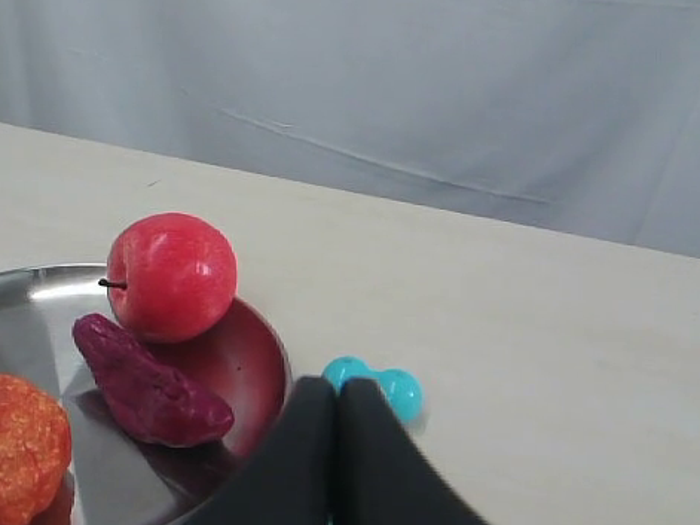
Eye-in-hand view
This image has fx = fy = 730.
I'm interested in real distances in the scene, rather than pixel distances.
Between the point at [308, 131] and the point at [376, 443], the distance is 100 cm.
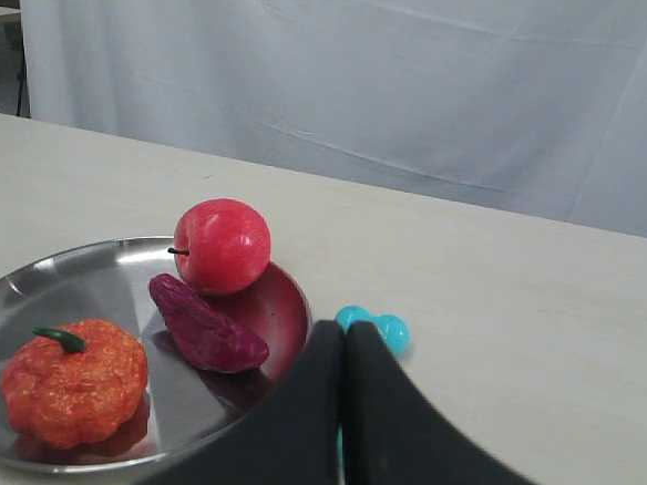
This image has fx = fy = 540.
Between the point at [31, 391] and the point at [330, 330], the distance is 27 cm.
